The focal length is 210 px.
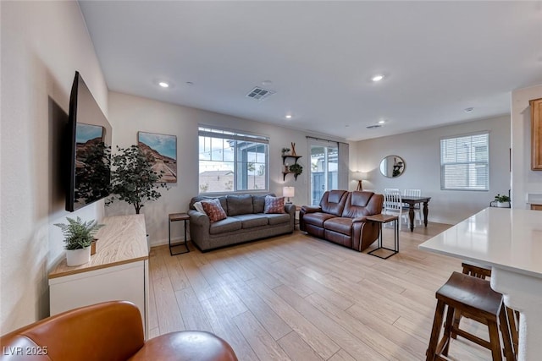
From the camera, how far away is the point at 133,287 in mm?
1240

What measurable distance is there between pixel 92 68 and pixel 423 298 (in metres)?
4.21

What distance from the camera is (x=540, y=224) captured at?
4.56 feet

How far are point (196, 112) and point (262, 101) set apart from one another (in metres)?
1.39

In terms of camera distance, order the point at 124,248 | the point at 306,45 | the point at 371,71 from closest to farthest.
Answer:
the point at 124,248 → the point at 306,45 → the point at 371,71

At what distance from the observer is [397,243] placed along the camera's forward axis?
11.2 ft

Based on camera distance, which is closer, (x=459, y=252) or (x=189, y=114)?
(x=459, y=252)

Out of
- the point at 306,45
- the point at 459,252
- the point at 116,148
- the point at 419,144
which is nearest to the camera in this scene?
the point at 459,252

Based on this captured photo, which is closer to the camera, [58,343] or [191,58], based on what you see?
[58,343]

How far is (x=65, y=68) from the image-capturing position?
145 centimetres

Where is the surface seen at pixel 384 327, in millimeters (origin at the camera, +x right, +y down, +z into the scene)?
(935, 1219, 1702)

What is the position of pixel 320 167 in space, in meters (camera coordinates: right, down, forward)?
(1.57, -0.40, 6.52)

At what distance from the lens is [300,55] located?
2.35m

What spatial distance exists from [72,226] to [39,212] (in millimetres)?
158

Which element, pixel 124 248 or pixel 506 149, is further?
pixel 506 149

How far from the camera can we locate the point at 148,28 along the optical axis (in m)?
1.95

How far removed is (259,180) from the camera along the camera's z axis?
511 centimetres

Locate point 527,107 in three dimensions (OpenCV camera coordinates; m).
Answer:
(3.82, -1.09, 3.07)

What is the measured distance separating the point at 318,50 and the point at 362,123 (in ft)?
11.0

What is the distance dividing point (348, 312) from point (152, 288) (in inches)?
81.0

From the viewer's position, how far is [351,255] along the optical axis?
3.26 metres

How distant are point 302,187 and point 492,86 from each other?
4.07m

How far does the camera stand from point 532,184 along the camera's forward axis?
3010mm
